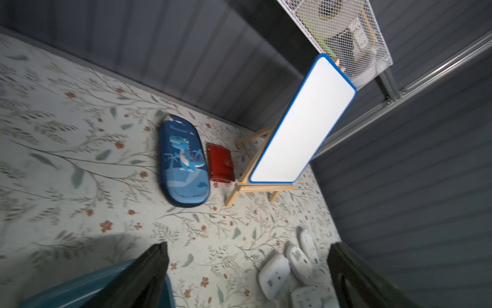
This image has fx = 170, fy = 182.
Tell me how far into the scene the blue dinosaur case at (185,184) sits, measured from the camera. In m, please. Format: JSON
Answer:
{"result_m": 0.367}
How far must I translate sideways so my jaws align with the blue dinosaur case? In m, please. Format: JSON Use signs: + is right.
Answer:
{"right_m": -0.128}
